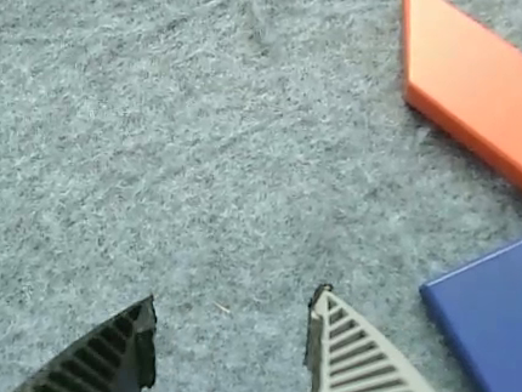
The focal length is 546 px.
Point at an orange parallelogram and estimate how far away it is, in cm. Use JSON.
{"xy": [482, 88], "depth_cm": 14.0}
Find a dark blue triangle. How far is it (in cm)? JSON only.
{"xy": [515, 330], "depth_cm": 12.6}
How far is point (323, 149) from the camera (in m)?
0.157
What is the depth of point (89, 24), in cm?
18.9
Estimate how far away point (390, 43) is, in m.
0.160
